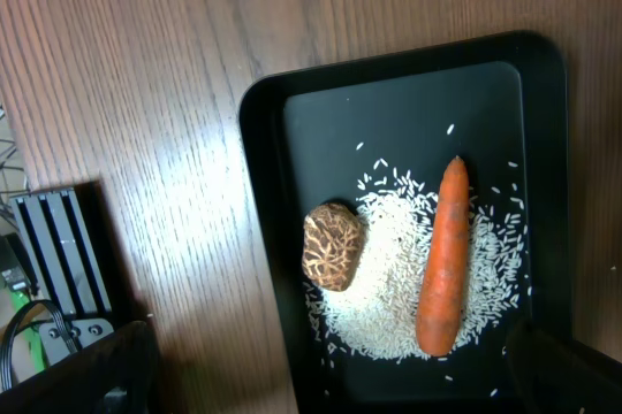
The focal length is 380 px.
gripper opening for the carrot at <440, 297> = 0.024 m
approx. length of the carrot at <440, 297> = 0.136 m
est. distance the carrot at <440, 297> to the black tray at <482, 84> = 0.141 m
